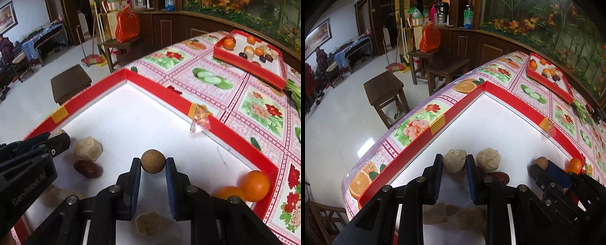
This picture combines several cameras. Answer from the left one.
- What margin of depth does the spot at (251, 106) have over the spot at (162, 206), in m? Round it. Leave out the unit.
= 0.08
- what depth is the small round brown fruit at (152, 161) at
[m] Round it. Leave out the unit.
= 0.11
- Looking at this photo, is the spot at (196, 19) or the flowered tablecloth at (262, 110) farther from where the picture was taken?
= spot at (196, 19)
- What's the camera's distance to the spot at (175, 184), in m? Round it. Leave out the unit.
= 0.08
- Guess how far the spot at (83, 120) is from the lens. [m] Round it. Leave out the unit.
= 0.18
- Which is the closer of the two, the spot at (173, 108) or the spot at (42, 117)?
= spot at (173, 108)
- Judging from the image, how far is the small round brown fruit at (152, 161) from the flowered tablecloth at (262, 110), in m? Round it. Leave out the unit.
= 0.20
